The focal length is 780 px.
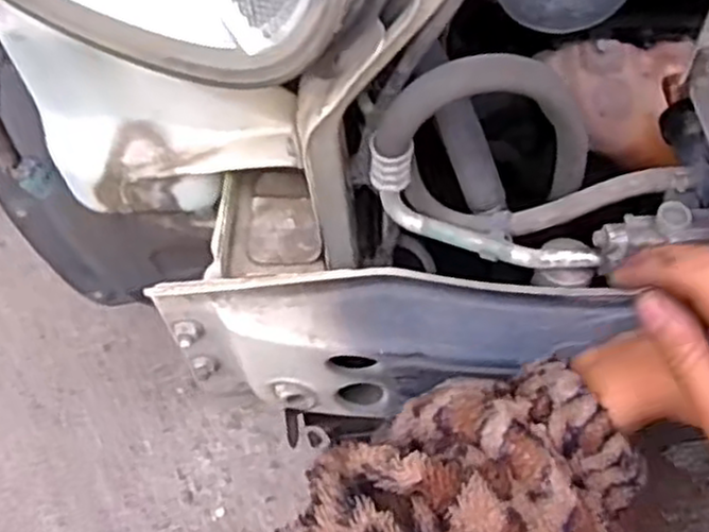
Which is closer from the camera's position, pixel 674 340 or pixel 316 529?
pixel 674 340

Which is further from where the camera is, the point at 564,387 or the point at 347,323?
the point at 347,323

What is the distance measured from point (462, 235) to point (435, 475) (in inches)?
7.45

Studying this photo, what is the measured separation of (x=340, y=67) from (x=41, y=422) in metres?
0.838

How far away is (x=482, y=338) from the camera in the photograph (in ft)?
1.557

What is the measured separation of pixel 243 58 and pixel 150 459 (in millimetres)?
772

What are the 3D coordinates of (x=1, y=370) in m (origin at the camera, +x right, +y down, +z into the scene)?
(-0.456, 0.145, 1.157)

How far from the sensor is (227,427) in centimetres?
106.2

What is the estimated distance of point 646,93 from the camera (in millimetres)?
597

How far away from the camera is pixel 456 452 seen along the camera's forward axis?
1.208ft

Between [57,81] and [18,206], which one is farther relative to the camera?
[18,206]

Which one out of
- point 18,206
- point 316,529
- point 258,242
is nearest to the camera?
point 316,529

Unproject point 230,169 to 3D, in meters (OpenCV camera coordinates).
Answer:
(-0.074, -0.061, 0.539)

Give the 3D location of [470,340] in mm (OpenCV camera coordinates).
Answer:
(73, 46, 475)

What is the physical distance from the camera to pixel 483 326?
1.566ft

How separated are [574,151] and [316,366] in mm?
214

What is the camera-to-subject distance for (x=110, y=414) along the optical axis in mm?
1091

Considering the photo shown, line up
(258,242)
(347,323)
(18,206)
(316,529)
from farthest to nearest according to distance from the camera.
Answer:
(18,206)
(258,242)
(347,323)
(316,529)

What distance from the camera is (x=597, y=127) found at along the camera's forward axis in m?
0.602

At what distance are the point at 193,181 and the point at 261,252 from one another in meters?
0.066

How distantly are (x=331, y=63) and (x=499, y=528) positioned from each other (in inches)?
9.62

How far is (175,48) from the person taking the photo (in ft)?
1.275

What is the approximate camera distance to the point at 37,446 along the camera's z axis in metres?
1.078
